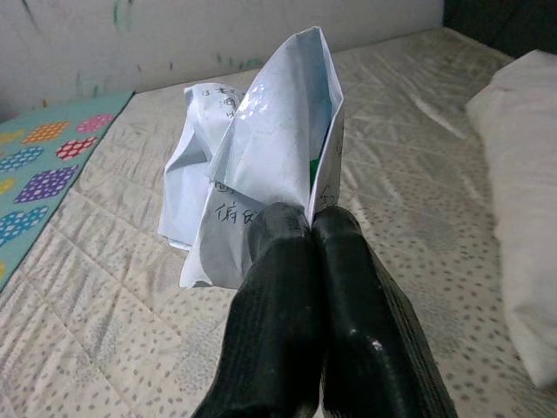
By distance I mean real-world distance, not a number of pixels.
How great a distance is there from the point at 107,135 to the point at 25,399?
81.0 centimetres

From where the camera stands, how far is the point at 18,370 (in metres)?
0.502

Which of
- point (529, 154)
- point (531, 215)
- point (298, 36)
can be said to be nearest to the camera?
point (298, 36)

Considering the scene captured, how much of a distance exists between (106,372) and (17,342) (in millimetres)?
182

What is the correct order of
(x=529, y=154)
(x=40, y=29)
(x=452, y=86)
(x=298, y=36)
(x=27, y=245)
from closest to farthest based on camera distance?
1. (x=298, y=36)
2. (x=529, y=154)
3. (x=27, y=245)
4. (x=452, y=86)
5. (x=40, y=29)

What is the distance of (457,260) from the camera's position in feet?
1.685

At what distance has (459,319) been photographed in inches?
17.47

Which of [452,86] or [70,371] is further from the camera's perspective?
[452,86]

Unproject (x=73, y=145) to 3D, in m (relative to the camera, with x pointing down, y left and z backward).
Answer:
(-0.186, 0.626, -1.067)

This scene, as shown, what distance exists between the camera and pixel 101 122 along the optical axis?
1.173 metres

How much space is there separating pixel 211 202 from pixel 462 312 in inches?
17.32

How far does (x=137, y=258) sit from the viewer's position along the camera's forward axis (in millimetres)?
635

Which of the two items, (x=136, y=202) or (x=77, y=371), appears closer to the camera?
(x=77, y=371)

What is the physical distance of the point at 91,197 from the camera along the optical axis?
82.7 cm

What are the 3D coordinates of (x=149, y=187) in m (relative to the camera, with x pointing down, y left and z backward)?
(-0.045, 0.300, -0.813)

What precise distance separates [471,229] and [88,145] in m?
1.028

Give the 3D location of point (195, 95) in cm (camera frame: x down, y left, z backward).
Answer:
(-4.3, 3.2, -13.6)

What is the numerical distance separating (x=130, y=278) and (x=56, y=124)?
910 millimetres

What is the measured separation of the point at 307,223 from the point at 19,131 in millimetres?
1476

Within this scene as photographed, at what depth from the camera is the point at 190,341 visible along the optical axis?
48.6 centimetres

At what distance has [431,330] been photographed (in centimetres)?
43.8

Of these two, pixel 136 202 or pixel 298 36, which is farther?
pixel 136 202

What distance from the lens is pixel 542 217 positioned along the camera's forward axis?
416 mm
